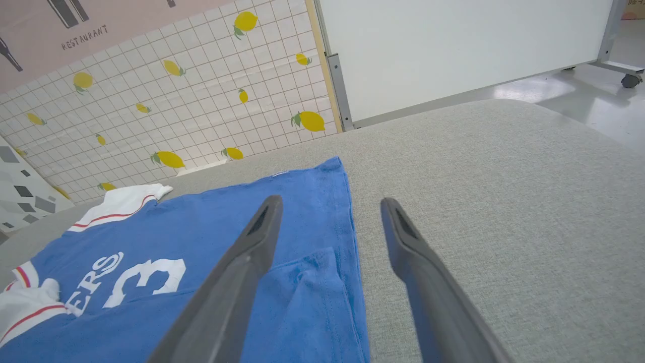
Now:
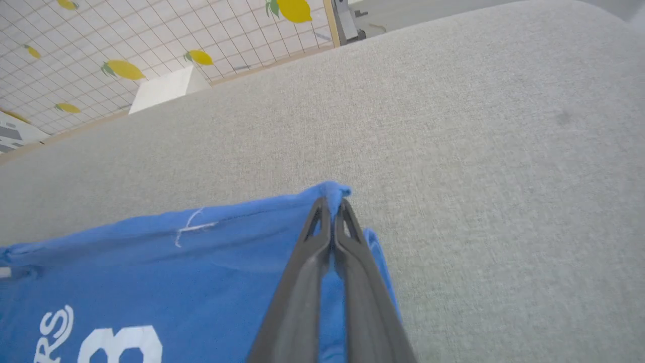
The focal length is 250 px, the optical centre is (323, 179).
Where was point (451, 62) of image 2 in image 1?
[424, 131]
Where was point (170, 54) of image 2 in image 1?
[210, 150]
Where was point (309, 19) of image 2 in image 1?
[323, 129]
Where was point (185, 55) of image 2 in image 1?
[222, 151]
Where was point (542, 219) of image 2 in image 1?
[495, 202]
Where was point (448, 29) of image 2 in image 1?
[421, 116]
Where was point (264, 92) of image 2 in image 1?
[294, 153]
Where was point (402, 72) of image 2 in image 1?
[392, 137]
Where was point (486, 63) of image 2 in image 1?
[447, 130]
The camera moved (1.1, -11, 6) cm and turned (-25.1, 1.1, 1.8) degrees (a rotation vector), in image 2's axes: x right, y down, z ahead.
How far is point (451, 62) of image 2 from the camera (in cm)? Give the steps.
In image 1: (424, 131)
Lens distortion: small
Without the rotation = (424, 131) rotated by (25.1, -1.1, -1.8) degrees = (436, -5)
Disparity in y = -5 - 62 = -67 px
Pixels from centre = -5 - 179 = -184 px
Depth = (focal length * move down - pixels from centre * move ahead) / disparity = (250 * (-11) - (-184) * 6) / (-67) = (-2750 - (-1104)) / (-67) = -1646 / (-67) = 24.6 cm
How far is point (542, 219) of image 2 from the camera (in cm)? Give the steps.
In image 1: (495, 202)
Lens distortion: small
Without the rotation = (495, 202) rotated by (25.1, -1.1, -1.8) degrees = (497, 83)
Disparity in y = 83 - 219 = -136 px
Pixels from centre = 83 - 179 = -96 px
Depth = (focal length * move down - pixels from centre * move ahead) / disparity = (250 * (-11) - (-96) * 6) / (-136) = (-2750 - (-576)) / (-136) = -2174 / (-136) = 16.0 cm
